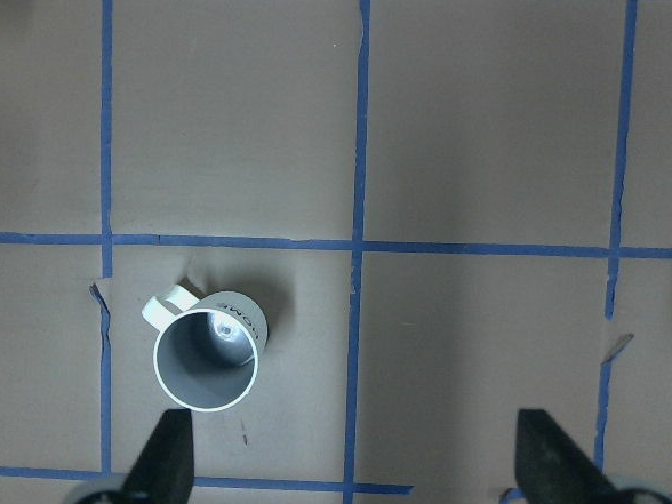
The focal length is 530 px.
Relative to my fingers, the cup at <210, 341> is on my left.
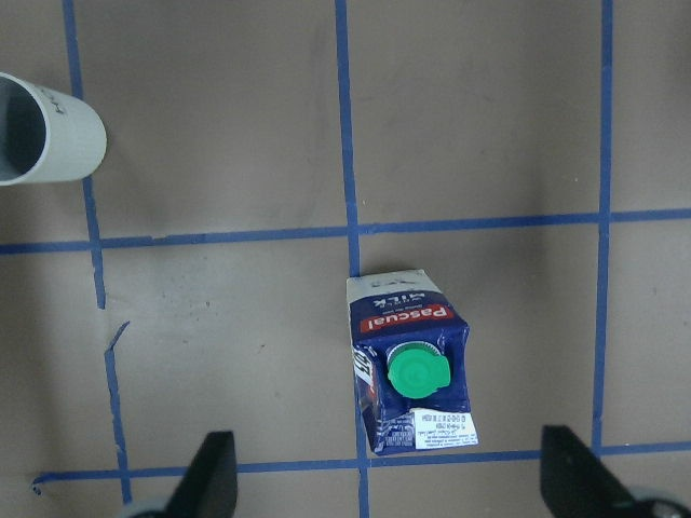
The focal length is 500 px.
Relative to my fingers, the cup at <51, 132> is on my left.
